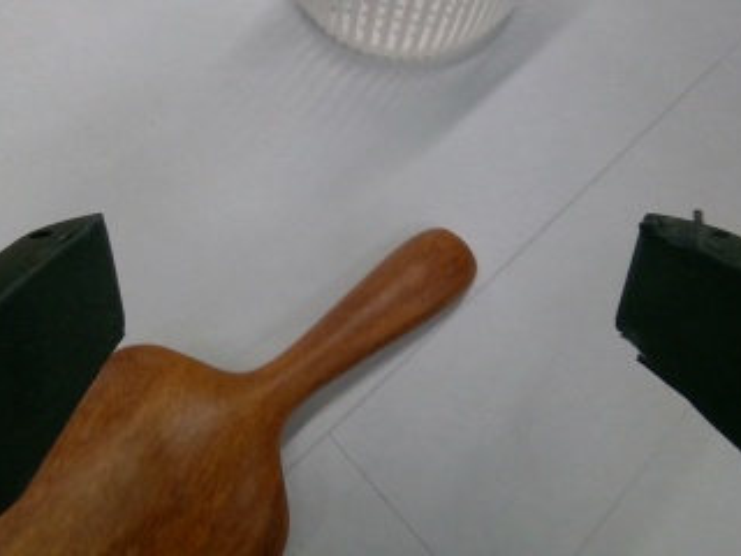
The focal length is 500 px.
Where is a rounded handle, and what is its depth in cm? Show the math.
Location: (422, 279)
Edges: (349, 295), (383, 345)
Apparent span = sqrt((383 - 349)^2 + (345 - 295)^2) = 60 px
Real span: about 2.1 cm
Distance from the camera = focal length * real span / apparent span = 500 * 2.1 / 60 = 17.5 cm
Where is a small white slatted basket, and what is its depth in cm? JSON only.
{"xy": [390, 28], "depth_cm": 21.5}
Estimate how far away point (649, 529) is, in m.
0.187
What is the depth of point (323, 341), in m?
0.172
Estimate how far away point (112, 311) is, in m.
0.086
